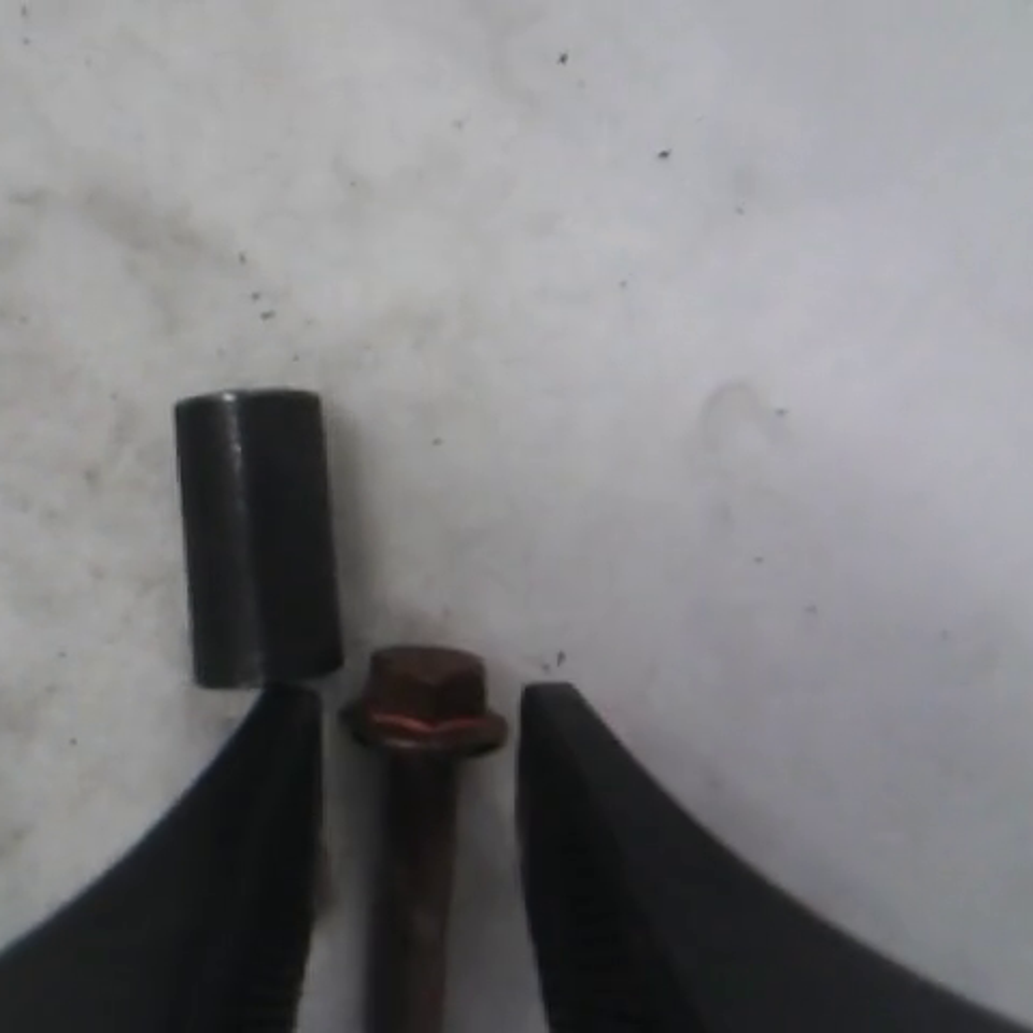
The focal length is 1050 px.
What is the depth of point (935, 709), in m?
0.140
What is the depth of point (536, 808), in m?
0.107
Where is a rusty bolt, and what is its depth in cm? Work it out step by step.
Location: (416, 883)
Edge pixels: (419, 646), (445, 990)
Size in pixels = √((445 − 419)² + (990 − 646)²) = 345 px
Actual size ≈ 4.3 cm
Distance from the camera = focal length × actual size / size in pixels = 1050 × 4.3 / 345 = 13.1 cm
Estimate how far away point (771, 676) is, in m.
0.139
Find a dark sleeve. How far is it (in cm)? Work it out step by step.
Location: (255, 541)
Edge pixels: (185, 543), (331, 532)
Size in pixels = √((331 − 185)² + (543 − 532)²) = 146 px
Actual size ≈ 1.7 cm
Distance from the camera = focal length × actual size / size in pixels = 1050 × 1.7 / 146 = 12.2 cm
